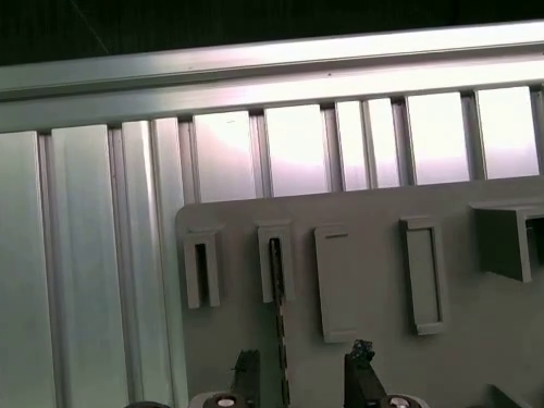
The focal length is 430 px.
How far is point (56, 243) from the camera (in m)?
0.233
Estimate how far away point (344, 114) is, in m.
0.239
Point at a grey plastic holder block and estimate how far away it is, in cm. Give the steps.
Pixel: (423, 245)
Endpoints: (420, 216), (431, 333)
Size in the image = sqrt((431 - 420)^2 + (333 - 216)^2) = 118 px
True size ≈ 5.9 cm
Distance from the camera = focal length * true size / size in the image = 430 * 5.9 / 118 = 21.5 cm
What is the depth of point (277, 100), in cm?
23.8
